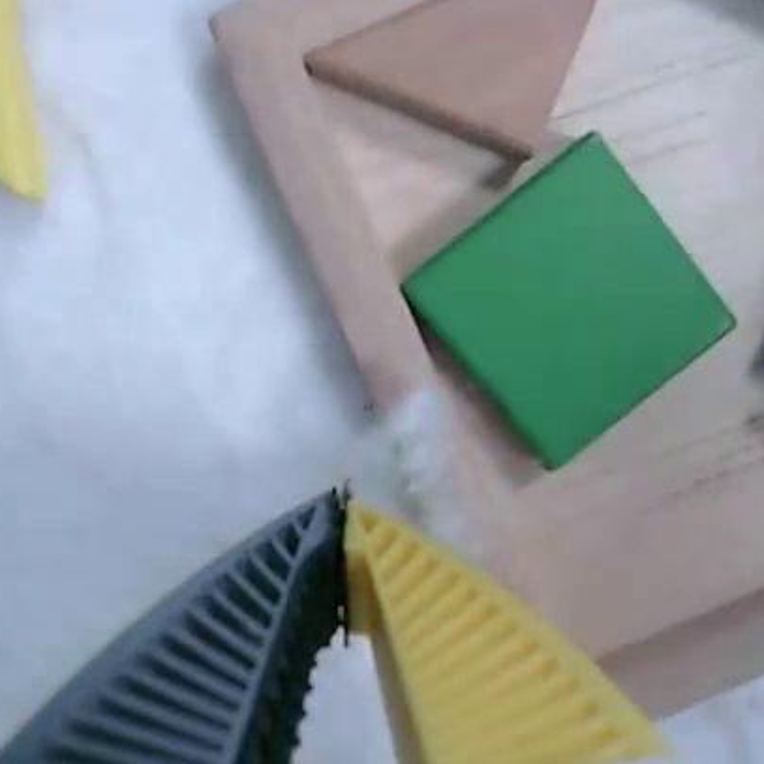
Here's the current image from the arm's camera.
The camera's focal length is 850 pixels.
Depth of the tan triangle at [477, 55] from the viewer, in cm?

Looks like 12.2 cm.

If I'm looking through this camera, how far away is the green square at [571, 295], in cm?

Roughly 12.3 cm.

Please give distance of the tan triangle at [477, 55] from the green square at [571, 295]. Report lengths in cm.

About 3.7 cm, straight-line.

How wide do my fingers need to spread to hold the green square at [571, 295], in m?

Approximately 0.036 m.

